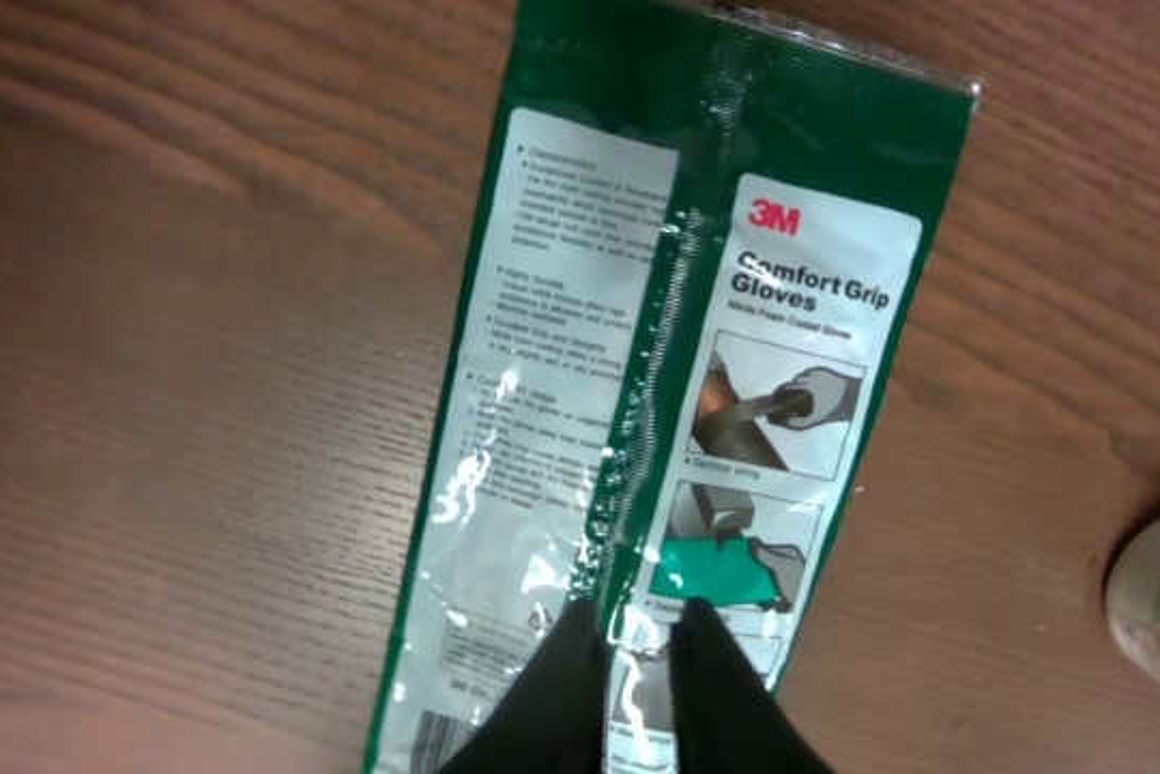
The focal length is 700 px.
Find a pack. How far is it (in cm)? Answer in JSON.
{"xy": [725, 151], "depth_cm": 20.7}
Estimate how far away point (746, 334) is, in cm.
21.3
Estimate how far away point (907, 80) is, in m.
0.21
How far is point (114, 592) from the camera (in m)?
0.23
